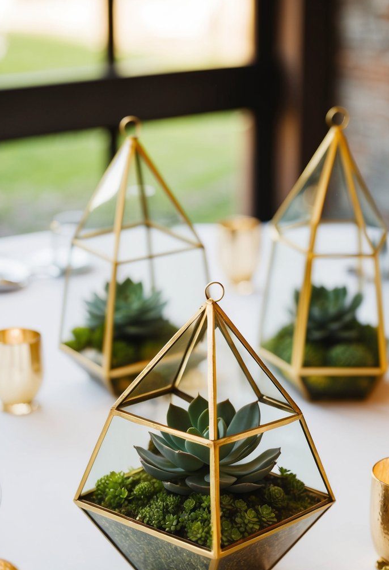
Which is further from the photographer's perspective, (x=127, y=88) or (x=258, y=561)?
(x=127, y=88)

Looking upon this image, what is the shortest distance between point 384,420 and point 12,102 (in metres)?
2.38

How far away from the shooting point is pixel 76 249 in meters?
1.32

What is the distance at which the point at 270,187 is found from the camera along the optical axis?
4019 mm

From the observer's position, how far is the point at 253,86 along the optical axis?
12.4ft

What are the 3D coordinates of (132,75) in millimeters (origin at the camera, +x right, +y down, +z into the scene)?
(-247, -833, 3459)

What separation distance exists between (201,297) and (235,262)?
372mm

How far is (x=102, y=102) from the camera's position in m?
3.42

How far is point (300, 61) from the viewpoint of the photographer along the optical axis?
145 inches

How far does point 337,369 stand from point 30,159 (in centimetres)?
251

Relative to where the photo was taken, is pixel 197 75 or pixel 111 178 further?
pixel 197 75

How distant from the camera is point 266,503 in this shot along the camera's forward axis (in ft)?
2.69

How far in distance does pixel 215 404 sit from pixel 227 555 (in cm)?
13

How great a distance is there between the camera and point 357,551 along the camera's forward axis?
93 centimetres

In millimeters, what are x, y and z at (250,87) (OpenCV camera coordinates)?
(243, -858, 3773)

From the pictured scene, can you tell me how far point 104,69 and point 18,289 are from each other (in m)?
1.91

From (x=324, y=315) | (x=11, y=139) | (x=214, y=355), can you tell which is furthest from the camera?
(x=11, y=139)

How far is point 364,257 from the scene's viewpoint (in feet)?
4.12

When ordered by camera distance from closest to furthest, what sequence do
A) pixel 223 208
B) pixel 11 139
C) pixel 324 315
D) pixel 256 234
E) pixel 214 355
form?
pixel 214 355, pixel 324 315, pixel 256 234, pixel 11 139, pixel 223 208

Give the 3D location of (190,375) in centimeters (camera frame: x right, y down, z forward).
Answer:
(0, 10, 92)

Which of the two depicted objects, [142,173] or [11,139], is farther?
[11,139]

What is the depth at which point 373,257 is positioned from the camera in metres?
1.26

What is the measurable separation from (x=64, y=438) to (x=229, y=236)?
65cm
